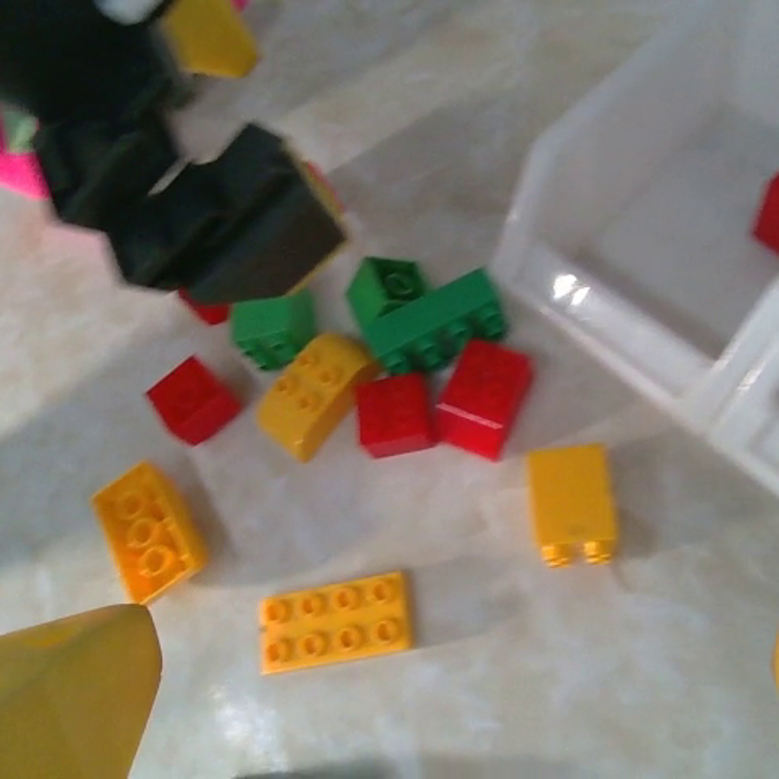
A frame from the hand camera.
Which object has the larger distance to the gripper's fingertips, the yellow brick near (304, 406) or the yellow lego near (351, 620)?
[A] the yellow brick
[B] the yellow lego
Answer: A
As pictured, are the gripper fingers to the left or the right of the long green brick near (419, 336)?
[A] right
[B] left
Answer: A
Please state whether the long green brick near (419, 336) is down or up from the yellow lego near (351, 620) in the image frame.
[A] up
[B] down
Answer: A
